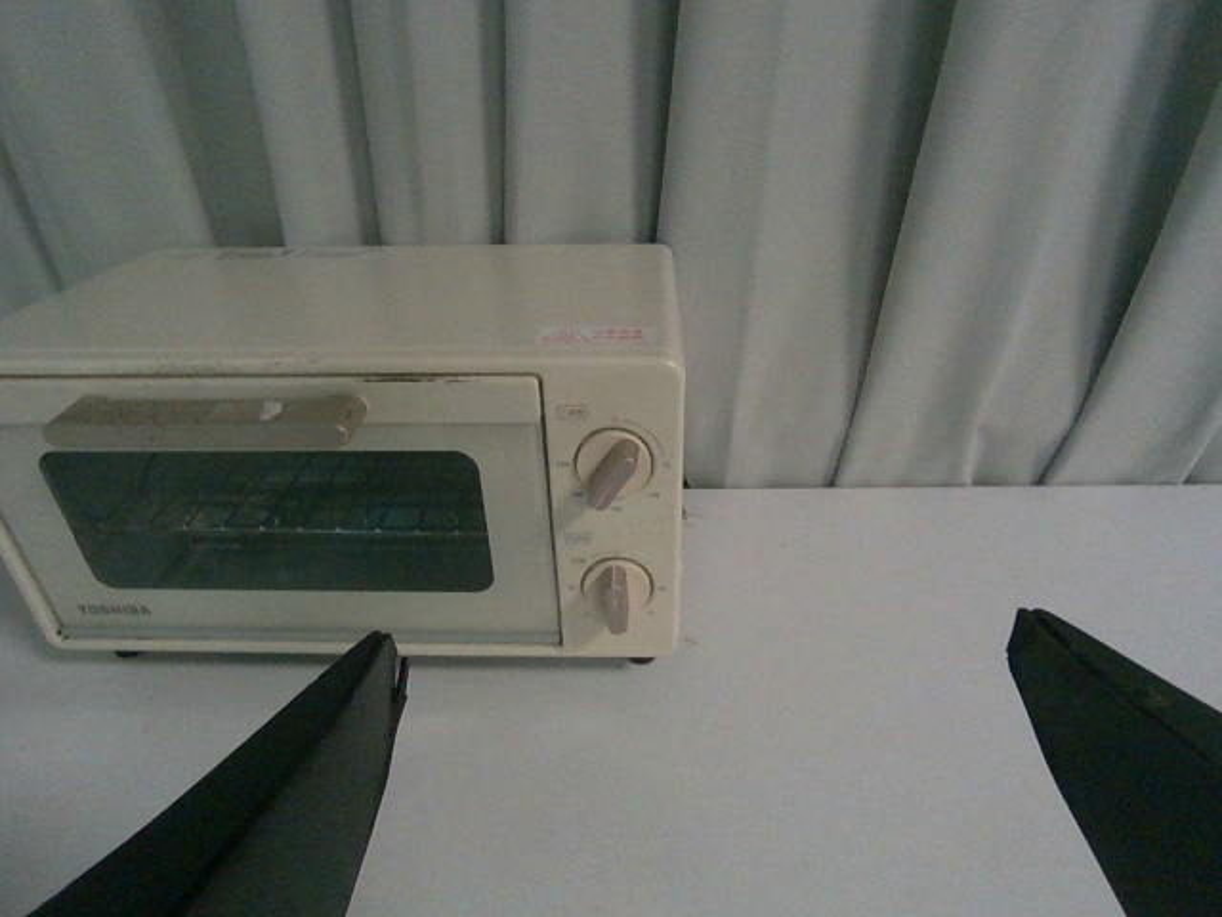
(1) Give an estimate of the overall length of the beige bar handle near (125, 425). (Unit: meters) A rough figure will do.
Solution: 0.14 meters
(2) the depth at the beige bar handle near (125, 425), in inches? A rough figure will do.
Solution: 13 inches
